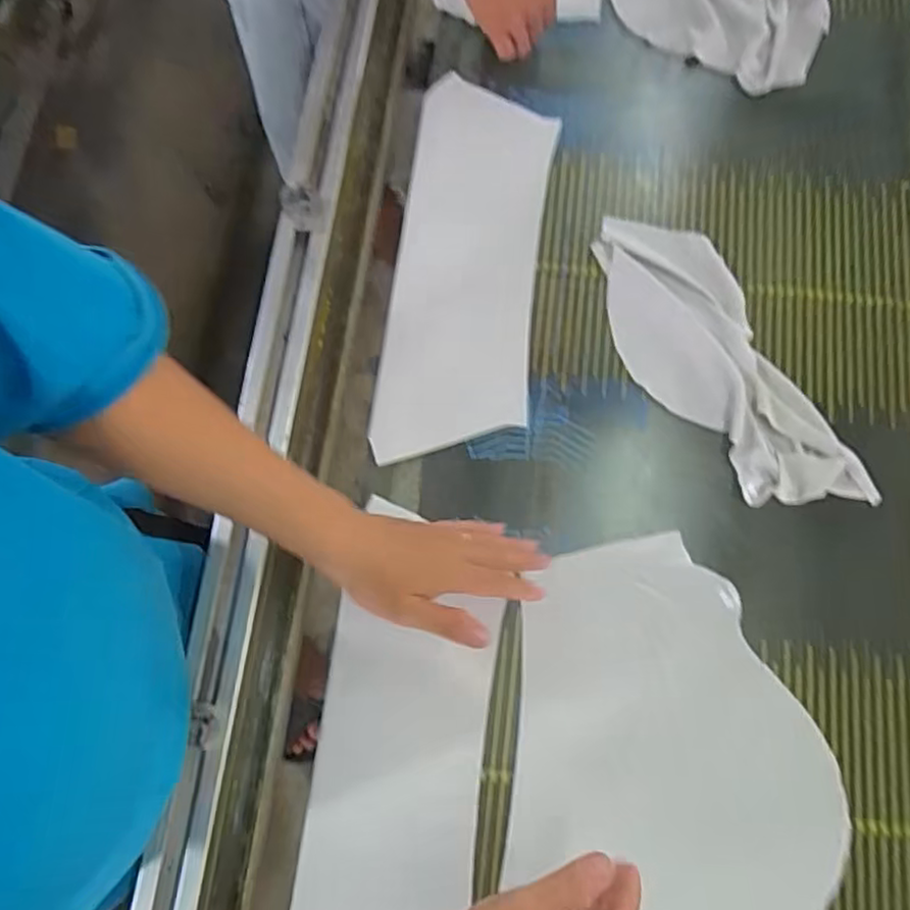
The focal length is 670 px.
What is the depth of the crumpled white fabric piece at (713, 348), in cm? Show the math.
Endpoints: (608, 217), (803, 504)
True size ≈ 34.1 cm
Apparent size = √((803 − 608)² + (504 − 217)²) = 347 px
Depth = focal length × true size ÷ apparent size = 670 × 34.1 ÷ 347 = 65.8 cm
